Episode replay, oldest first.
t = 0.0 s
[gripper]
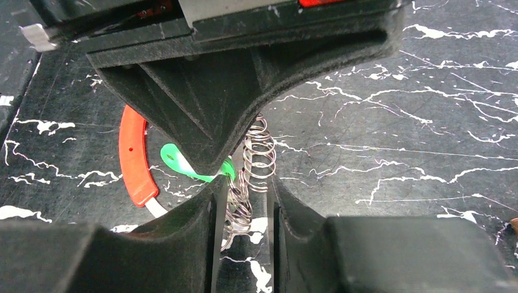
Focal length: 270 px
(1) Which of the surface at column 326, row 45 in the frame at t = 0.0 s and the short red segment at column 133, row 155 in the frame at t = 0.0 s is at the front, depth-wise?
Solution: The surface at column 326, row 45 in the frame at t = 0.0 s.
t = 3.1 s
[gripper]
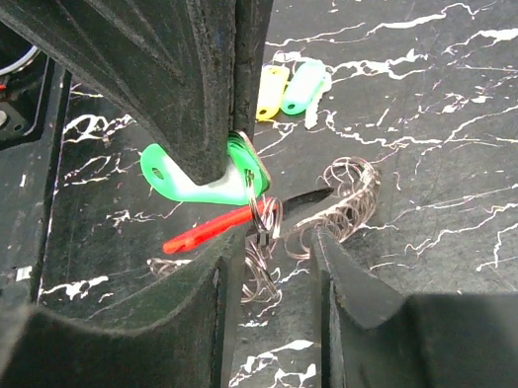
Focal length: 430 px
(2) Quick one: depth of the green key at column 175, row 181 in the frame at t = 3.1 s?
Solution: 14.7 cm.
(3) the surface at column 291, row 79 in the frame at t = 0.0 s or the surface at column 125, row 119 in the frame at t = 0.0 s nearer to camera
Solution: The surface at column 291, row 79 in the frame at t = 0.0 s.
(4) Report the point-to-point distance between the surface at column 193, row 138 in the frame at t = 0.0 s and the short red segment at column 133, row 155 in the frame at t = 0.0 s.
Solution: 8.6 cm.
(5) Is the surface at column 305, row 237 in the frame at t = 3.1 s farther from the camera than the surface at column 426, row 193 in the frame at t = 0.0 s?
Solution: Yes.
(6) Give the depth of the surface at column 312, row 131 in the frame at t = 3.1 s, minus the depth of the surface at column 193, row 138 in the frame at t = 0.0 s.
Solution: 16.6 cm.
